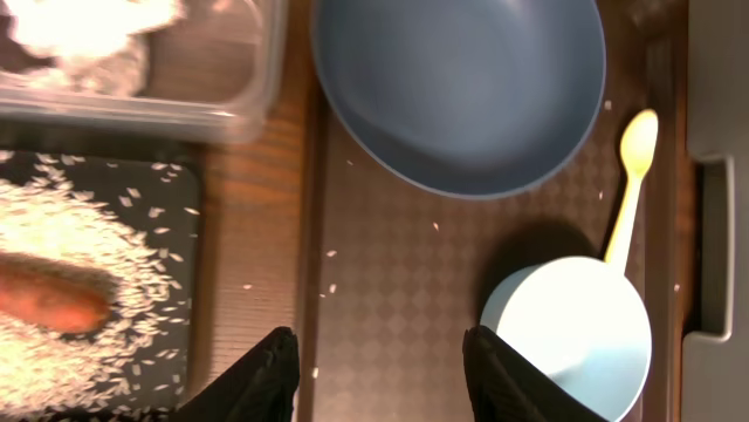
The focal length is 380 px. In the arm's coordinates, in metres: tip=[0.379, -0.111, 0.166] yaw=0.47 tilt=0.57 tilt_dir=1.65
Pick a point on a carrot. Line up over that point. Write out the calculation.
Carrot: at (42, 299)
Where the gripper would land: (316, 277)
Offset right in the picture ≈ -0.149 m
Offset up in the picture ≈ -0.008 m
Picture right, in the arm's axes = (cos(yaw), sin(yaw)) = (cos(0.47), sin(0.47)) = (0.892, 0.453)
Picture up, in the arm's axes = (-sin(yaw), cos(yaw)) = (-0.453, 0.892)
Move = offset right * picture right + offset up * picture up = -0.149 * (0.892, 0.453) + (-0.008) * (-0.453, 0.892) = (-0.129, -0.075) m
New position = tip + move = (0.379, -0.111) + (-0.129, -0.075) = (0.250, -0.186) m
Length of the move = sqrt((-0.129)^2 + (-0.075)^2) = 0.149 m
Lined up already (within 0.02 m)? 0.149 >= 0.02, so no
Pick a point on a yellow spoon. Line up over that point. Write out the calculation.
Yellow spoon: at (640, 134)
Where the gripper would land: (316, 277)
Offset right in the picture ≈ 0.261 m
Offset up in the picture ≈ 0.115 m
Picture right, in the arm's axes = (cos(yaw), sin(yaw)) = (cos(0.47), sin(0.47)) = (0.892, 0.453)
Picture up, in the arm's axes = (-sin(yaw), cos(yaw)) = (-0.453, 0.892)
Move = offset right * picture right + offset up * picture up = 0.261 * (0.892, 0.453) + 0.115 * (-0.453, 0.892) = (0.181, 0.221) m
New position = tip + move = (0.379, -0.111) + (0.181, 0.221) = (0.560, 0.110) m
Length of the move = sqrt(0.181^2 + 0.221^2) = 0.286 m
Lined up already (within 0.02 m)? 0.286 >= 0.02, so no
